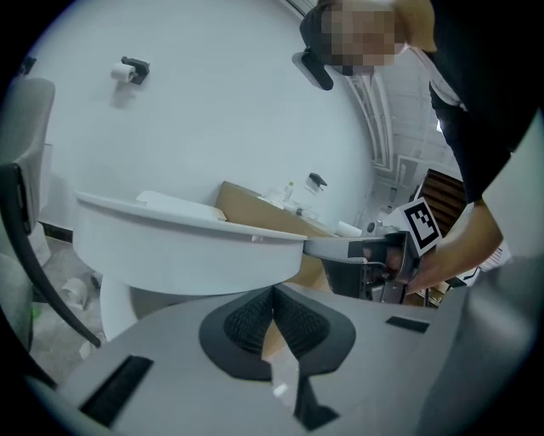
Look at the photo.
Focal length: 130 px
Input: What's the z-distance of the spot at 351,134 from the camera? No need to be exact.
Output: 157 centimeters.
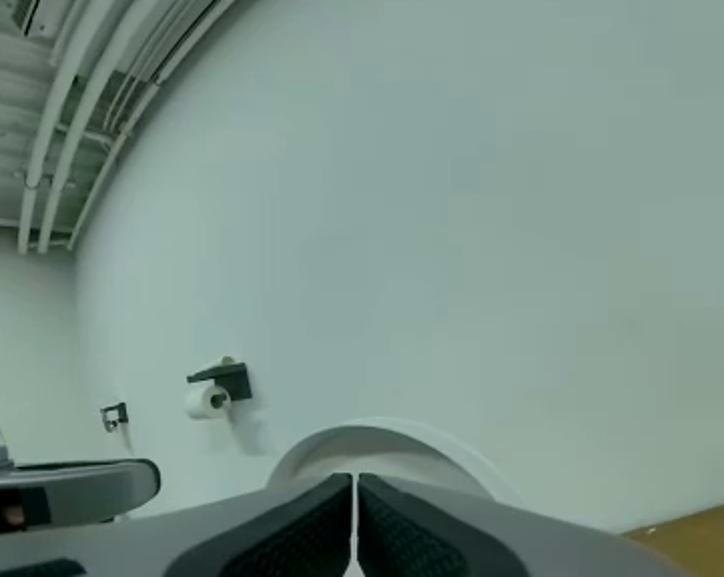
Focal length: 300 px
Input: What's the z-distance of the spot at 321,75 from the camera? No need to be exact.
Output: 71 centimeters.
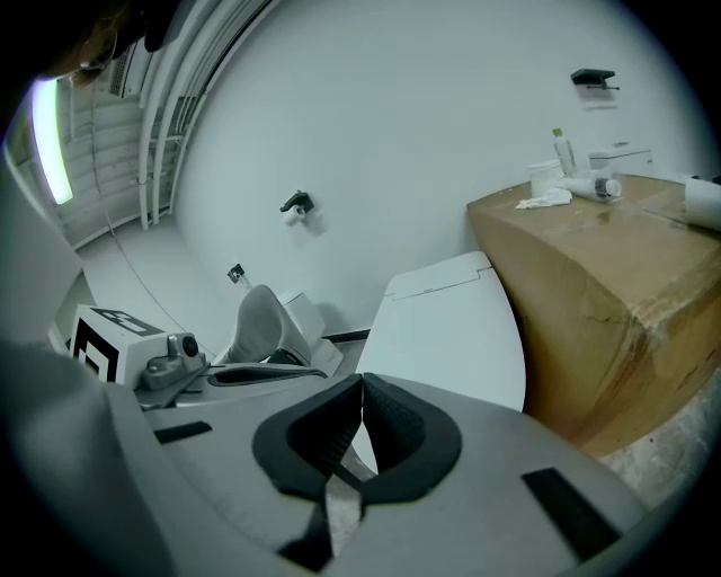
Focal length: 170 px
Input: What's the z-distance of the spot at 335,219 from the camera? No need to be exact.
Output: 92 centimeters.
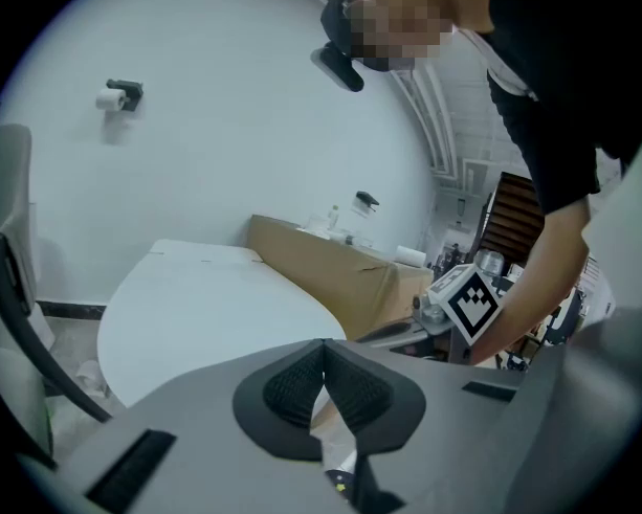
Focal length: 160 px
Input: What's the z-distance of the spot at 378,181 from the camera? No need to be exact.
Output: 153 centimeters.
